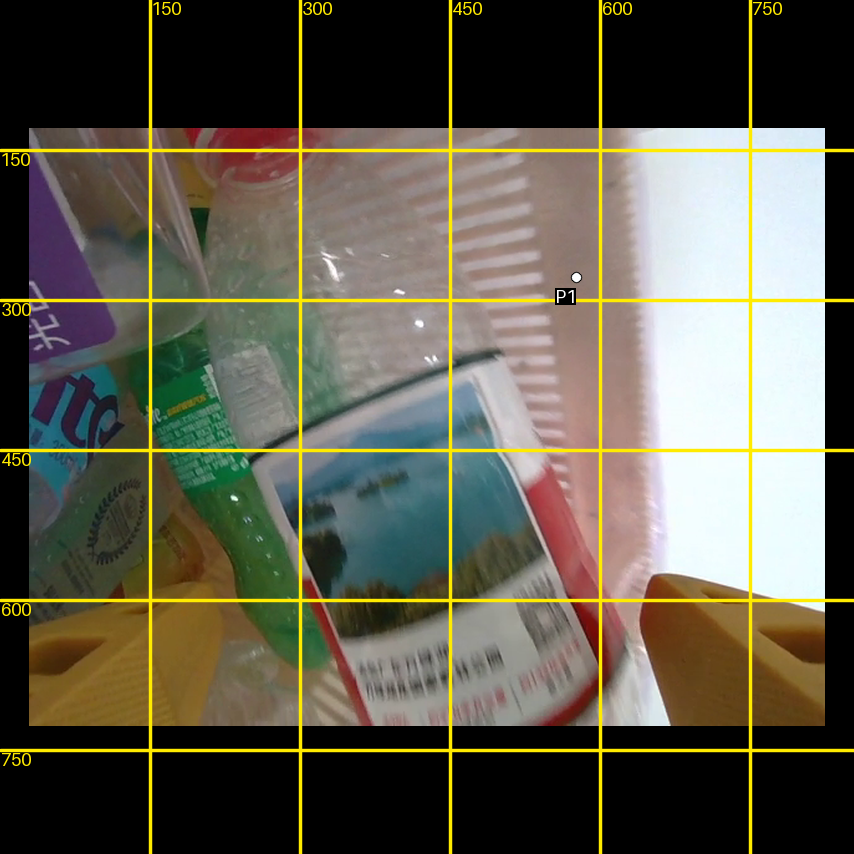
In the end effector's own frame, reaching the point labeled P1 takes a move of 34 millimeters to the right, 54 millimeters up and 43 millimeters forward.
